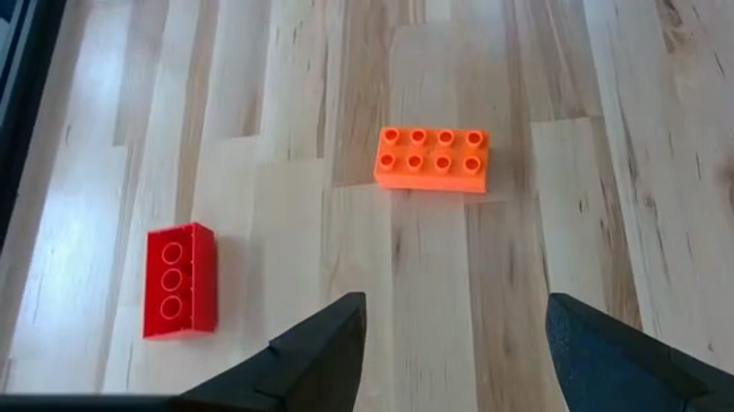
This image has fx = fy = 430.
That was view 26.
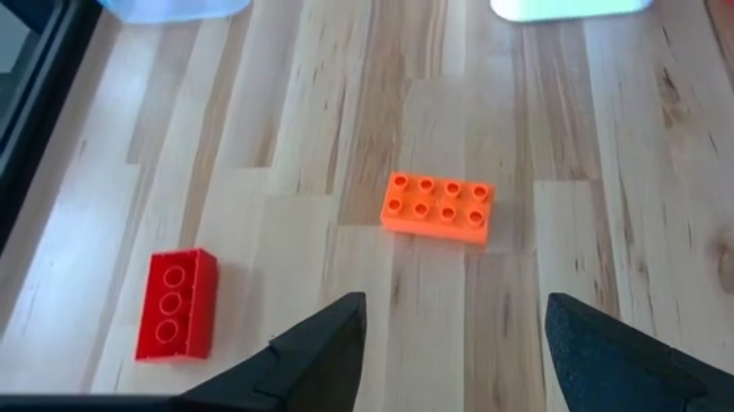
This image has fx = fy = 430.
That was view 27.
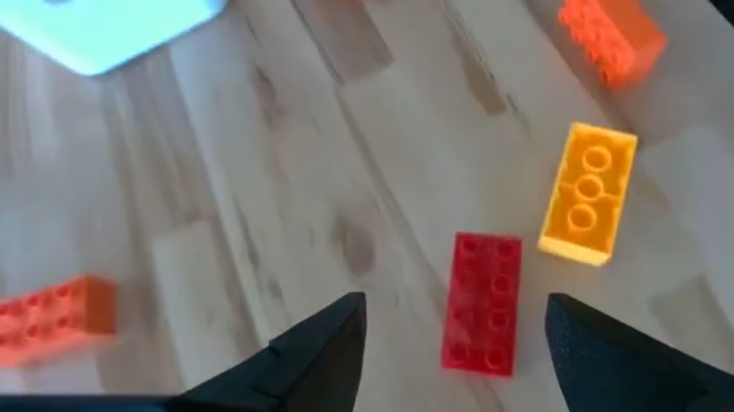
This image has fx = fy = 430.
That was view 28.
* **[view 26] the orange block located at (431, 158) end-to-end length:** 2.5 inches
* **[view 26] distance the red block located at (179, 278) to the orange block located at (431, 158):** 6.4 inches
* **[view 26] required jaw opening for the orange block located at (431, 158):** 1.4 inches
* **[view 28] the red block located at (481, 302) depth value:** 7.6 inches
